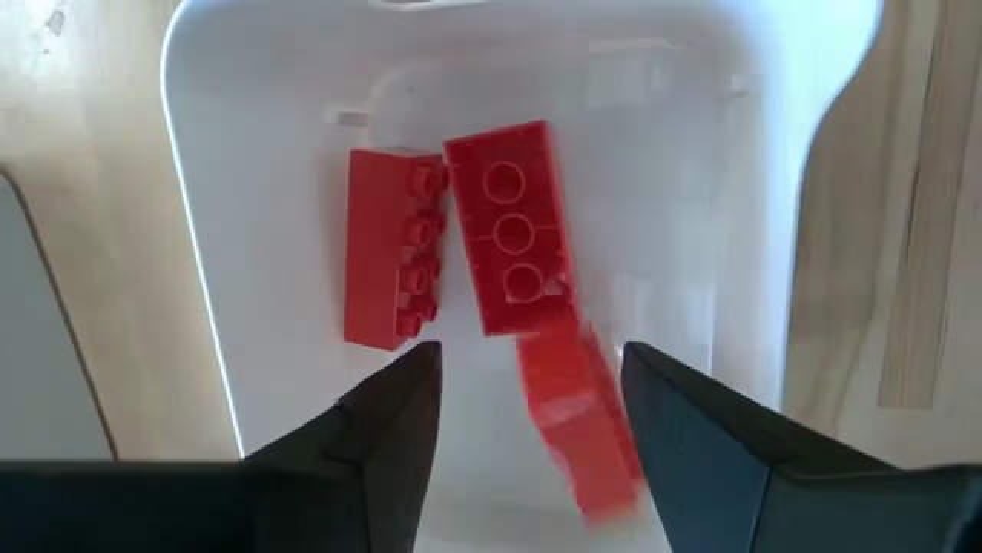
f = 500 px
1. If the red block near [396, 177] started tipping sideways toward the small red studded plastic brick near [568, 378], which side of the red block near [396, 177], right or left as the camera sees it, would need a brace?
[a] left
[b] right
b
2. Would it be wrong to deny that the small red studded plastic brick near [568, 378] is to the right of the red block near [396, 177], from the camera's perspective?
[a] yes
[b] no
a
